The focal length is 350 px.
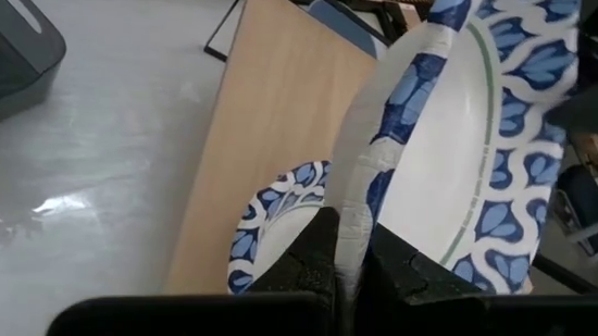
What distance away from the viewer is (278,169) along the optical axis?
0.324m

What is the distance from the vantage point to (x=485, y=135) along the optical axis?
0.187 meters

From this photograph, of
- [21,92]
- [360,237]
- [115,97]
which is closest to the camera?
[360,237]

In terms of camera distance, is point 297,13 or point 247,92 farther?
point 297,13

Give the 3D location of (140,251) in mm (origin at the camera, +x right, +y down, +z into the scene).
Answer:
(-167, 88, 376)

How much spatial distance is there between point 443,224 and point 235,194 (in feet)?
0.549

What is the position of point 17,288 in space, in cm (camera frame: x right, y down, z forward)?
(-24.5, 10.5, 31.2)

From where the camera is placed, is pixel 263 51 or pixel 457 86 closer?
pixel 457 86

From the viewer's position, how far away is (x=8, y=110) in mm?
322

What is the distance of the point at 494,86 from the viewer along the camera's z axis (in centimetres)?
18.1

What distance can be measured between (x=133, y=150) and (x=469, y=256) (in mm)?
357

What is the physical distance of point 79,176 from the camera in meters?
0.363

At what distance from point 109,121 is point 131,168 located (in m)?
0.058

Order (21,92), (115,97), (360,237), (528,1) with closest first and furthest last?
(360,237) < (528,1) < (21,92) < (115,97)

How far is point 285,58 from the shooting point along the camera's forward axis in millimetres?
377

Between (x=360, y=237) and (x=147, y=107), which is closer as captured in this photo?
(x=360, y=237)

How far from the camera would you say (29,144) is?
34.6 cm

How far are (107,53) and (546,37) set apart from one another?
43.0cm

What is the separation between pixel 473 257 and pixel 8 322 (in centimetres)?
36.8

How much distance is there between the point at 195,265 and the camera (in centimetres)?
25.4

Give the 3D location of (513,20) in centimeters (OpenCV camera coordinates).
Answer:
(10.4, -7.2, 16.6)

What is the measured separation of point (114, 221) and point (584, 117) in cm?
39.7

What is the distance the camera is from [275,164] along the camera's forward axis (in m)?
0.324
